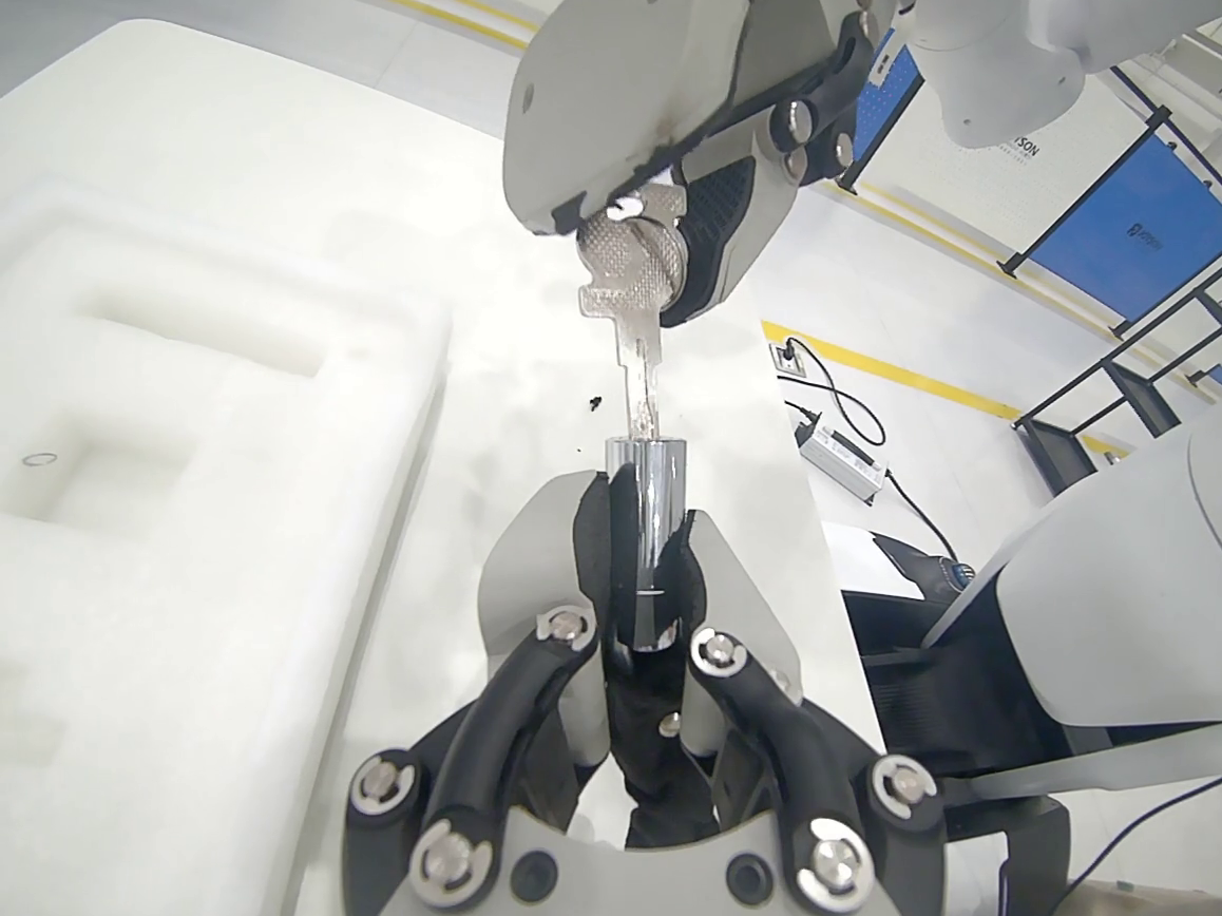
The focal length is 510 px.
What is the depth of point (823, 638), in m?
0.33
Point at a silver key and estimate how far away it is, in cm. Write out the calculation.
Position in the image: (635, 259)
Edge pixels: (630, 215), (638, 437)
Size in the image = sqrt((638 - 630)^2 + (437 - 215)^2) = 222 px
Physical size: about 4.7 cm
Depth = focal length * physical size / size in the image = 510 * 4.7 / 222 = 10.8 cm
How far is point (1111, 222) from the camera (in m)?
2.93
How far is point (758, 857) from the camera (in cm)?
5.8
